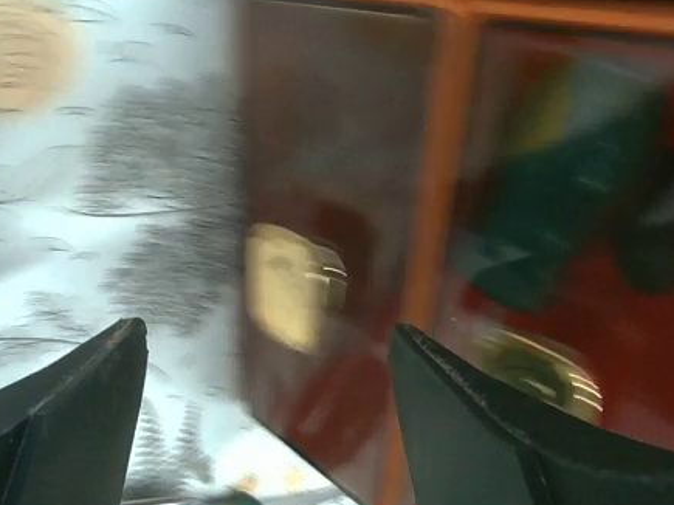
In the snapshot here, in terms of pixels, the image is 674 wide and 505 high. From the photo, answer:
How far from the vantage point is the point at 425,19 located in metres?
0.140

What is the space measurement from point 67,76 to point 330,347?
110 millimetres

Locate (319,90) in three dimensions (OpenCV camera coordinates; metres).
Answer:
(-0.005, -0.044, 0.167)

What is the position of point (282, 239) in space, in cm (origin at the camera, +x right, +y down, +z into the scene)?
(-1.7, -0.4, 18.9)

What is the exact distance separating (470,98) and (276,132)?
0.065 meters

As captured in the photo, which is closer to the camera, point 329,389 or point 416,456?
point 416,456

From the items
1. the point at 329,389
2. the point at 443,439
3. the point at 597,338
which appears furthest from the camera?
the point at 329,389

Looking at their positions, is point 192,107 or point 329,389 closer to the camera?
point 192,107

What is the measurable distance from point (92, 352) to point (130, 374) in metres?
0.020

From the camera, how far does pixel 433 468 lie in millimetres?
111

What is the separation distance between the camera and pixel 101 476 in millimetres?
108

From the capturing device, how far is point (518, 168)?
0.138 meters

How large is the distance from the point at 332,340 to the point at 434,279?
4.6 cm

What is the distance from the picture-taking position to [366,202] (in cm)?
16.7

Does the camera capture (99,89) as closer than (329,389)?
Yes

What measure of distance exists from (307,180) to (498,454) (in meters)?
0.114

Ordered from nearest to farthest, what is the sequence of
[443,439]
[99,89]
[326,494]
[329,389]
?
1. [443,439]
2. [99,89]
3. [329,389]
4. [326,494]

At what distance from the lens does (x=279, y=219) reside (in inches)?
7.65

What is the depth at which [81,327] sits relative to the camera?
17.7cm

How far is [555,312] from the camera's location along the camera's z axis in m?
0.140

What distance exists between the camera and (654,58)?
0.116 metres

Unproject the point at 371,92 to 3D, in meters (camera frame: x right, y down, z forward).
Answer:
(0.008, -0.040, 0.155)
